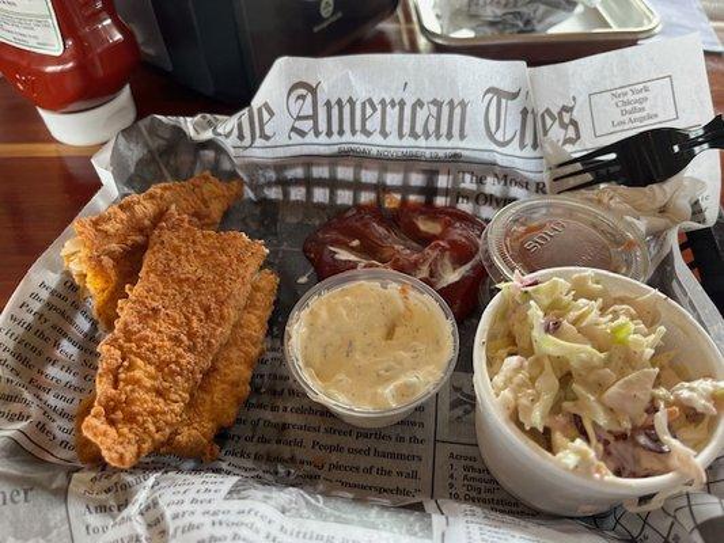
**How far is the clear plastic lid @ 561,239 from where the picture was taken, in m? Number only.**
0.438

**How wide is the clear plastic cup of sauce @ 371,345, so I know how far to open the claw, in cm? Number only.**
7.2

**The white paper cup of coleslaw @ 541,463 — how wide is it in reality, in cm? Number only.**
9.3

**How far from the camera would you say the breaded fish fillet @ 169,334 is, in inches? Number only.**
15.6

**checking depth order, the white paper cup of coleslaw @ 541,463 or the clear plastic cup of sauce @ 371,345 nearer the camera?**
white paper cup of coleslaw

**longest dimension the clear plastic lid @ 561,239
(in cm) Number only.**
7.2

